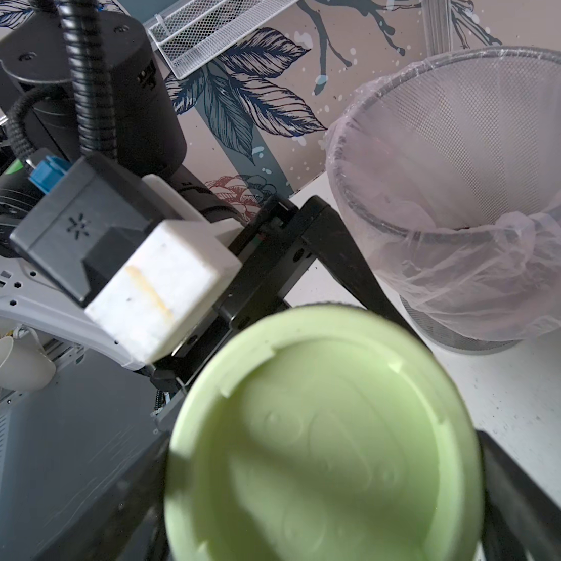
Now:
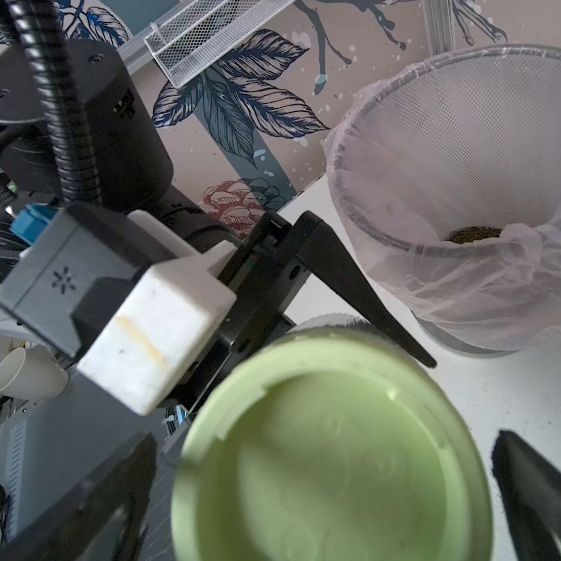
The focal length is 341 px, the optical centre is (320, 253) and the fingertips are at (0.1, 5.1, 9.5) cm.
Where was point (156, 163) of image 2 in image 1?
[171, 138]
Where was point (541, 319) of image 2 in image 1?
[532, 310]
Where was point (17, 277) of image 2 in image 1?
[34, 219]
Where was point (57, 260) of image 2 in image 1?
[74, 206]
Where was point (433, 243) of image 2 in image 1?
[430, 229]
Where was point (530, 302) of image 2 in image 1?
[522, 293]
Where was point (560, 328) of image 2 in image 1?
[550, 318]
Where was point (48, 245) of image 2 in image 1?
[66, 191]
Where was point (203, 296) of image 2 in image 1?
[211, 255]
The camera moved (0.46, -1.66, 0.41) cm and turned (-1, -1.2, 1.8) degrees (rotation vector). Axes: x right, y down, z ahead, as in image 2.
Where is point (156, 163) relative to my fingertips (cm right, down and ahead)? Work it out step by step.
In image 1: (171, 138)
Lens distortion: small, but non-square pixels can throw off triangulation
Estimated depth ≈ 17.2 cm
Right of the camera ≈ -8.3 cm
Down from the camera ≈ -4.3 cm
Offset = (right, down, depth) − fingertips = (-8.3, -4.3, 17.2) − (0.1, 5.1, 9.5) = (-8.4, -9.4, 7.7) cm
Is that point where the fingertips would close? no
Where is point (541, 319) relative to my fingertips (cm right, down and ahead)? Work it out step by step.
In image 1: (532, 310)
Lens distortion: small
Corrected for the turn = (532, 310) rotated by (1, 1.2, -1.8) degrees = (543, 298)
Disparity in y = 298 − 319 = -21 px
Pixels from centre = 298 − 253 = 45 px
Depth = (focal length × move down − pixels from centre × move ahead) / disparity = (341 × (-1.66) − 45 × 0.41) / (-21) = (-566.06 − 18.45) / (-21) = -584.51 / (-21) = 27.8 cm
Right of the camera ≈ 18.0 cm
Down from the camera ≈ 5.0 cm
Offset = (right, down, depth) − fingertips = (18.0, 5.0, 27.8) − (0.1, 5.1, 9.5) = (17.9, -0.1, 18.3) cm
Is that point where the fingertips would close? no
